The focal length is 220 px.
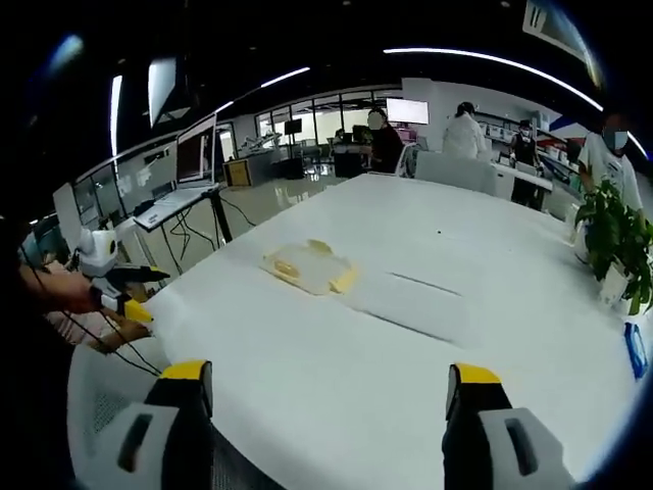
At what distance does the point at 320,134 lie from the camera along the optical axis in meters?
5.307

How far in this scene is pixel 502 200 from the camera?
752mm

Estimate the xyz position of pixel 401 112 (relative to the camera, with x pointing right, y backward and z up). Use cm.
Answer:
(100.1, -229.1, 201.8)

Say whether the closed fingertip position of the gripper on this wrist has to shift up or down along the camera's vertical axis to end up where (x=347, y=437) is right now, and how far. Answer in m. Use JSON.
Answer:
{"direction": "down", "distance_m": 0.128}

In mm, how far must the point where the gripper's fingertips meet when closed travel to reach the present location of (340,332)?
170

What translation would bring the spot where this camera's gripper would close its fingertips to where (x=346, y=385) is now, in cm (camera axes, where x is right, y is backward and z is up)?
(1.0, -9.4, -9.1)

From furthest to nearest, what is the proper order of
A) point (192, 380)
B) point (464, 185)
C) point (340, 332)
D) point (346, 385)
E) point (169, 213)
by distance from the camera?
1. point (464, 185)
2. point (169, 213)
3. point (340, 332)
4. point (346, 385)
5. point (192, 380)

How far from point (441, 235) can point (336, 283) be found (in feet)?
1.063

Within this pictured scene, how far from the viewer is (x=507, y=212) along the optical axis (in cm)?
62.2

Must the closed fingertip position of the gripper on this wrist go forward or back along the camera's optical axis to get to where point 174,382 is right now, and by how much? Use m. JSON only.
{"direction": "back", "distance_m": 0.061}

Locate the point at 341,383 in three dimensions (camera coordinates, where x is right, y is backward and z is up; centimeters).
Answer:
(1.6, -22.5, -14.5)

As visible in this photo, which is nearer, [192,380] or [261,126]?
[192,380]

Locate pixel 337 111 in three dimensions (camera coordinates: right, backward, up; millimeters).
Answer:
(256, -4905, 4129)

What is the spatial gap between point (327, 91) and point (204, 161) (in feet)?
19.335

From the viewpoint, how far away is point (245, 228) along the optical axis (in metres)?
2.691

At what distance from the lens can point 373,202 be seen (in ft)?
2.389

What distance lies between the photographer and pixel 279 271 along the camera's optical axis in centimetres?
40.6

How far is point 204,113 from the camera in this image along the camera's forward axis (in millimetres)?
4320

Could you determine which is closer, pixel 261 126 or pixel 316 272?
pixel 316 272

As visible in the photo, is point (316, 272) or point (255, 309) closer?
point (255, 309)

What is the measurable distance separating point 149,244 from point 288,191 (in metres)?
2.758

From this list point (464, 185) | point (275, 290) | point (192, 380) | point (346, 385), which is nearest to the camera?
point (192, 380)

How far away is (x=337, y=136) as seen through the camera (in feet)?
15.874

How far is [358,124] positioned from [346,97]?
894 millimetres

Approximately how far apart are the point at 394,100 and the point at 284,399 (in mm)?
3205

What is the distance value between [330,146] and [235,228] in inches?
142.34

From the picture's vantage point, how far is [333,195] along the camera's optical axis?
0.833 metres
